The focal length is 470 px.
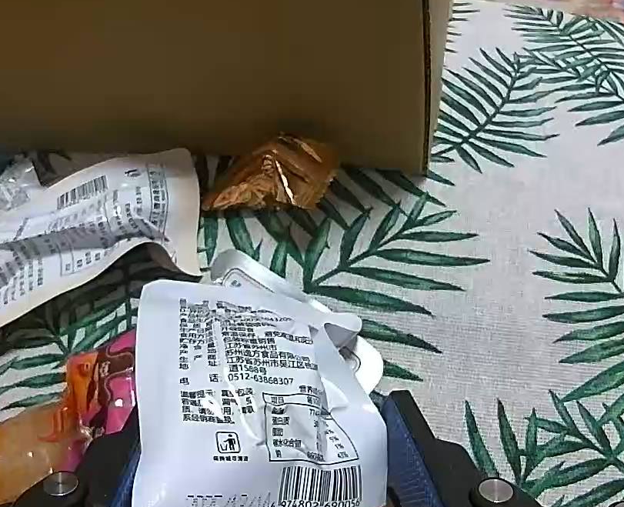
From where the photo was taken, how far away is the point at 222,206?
191 mm

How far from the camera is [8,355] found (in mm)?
166

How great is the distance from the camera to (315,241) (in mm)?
179

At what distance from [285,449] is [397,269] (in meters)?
0.086

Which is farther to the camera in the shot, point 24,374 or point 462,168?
point 462,168

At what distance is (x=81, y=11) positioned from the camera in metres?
0.156

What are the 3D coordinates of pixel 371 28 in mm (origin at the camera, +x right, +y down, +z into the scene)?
(20, -73, 140)

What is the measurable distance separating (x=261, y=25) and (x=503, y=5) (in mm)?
224

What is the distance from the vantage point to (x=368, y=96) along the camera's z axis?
16.5 centimetres

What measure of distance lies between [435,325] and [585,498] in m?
0.075

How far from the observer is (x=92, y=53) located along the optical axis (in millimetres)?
175

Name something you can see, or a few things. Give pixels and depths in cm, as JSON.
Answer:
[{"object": "gold wrapper", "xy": [275, 174], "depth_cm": 17.0}, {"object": "table", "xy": [598, 262], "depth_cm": 15.4}, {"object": "open cardboard box", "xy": [198, 16], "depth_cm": 15.1}]

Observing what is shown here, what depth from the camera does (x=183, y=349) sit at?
10.4 cm

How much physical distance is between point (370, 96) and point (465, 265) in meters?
0.069

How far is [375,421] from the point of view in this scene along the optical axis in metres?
0.108

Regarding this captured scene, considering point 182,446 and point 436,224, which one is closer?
point 182,446

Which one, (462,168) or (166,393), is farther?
(462,168)

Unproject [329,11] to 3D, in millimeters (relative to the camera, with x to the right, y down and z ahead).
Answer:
(7, -78, 139)
